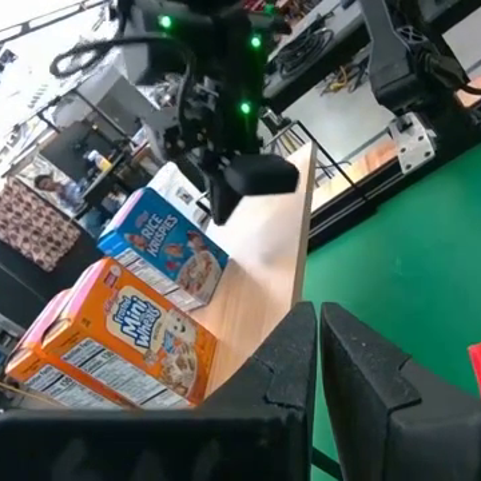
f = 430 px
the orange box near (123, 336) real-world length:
12.6 centimeters.
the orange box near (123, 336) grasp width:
8.0 centimeters.
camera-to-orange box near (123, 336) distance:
31.3 centimeters.
